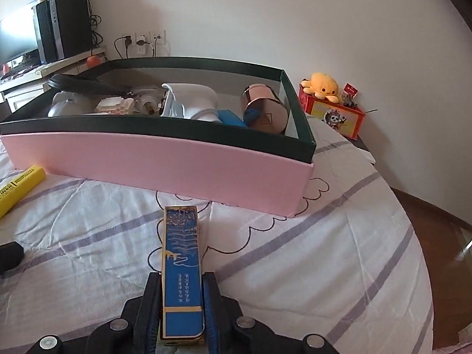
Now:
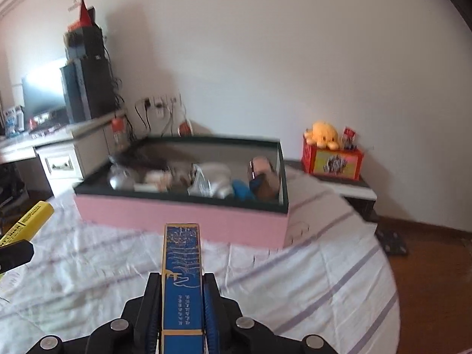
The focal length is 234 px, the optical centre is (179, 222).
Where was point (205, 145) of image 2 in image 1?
[185, 69]
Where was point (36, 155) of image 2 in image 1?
[4, 100]
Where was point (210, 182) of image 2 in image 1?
[185, 106]
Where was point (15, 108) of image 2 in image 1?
out of view
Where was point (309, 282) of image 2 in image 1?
[337, 279]
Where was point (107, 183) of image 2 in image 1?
[48, 117]
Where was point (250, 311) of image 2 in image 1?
hidden
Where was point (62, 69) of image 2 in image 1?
[34, 8]
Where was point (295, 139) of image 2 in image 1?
hidden
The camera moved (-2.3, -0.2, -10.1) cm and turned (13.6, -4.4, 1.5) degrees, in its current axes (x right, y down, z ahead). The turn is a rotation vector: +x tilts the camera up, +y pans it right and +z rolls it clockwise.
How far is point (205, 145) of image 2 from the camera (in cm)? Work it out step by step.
Match in image 1: (185, 69)
Lens distortion: too large to triangulate
Depth by eye ≈ 44.1 cm
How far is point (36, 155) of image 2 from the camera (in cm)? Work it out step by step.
Match in image 1: (4, 100)
Lens distortion: too large to triangulate
Depth by eye ≈ 110.0 cm
